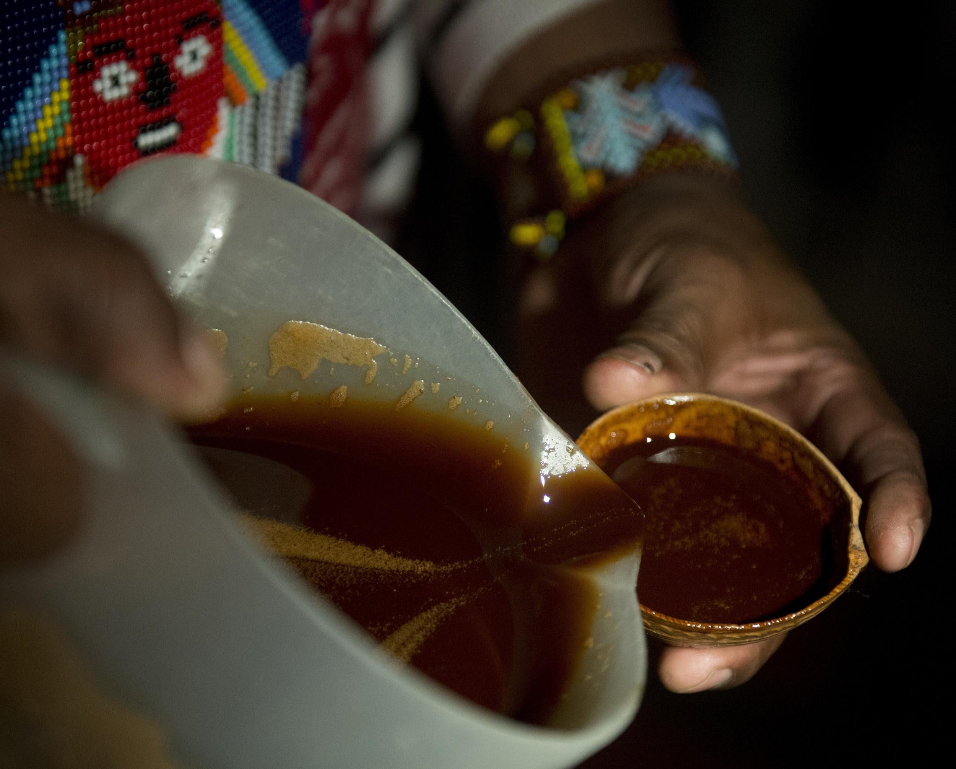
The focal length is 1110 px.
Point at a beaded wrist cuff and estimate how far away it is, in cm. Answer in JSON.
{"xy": [603, 142], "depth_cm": 37.3}
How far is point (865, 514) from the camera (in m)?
0.28
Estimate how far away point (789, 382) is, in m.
0.35
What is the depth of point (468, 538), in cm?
25.3
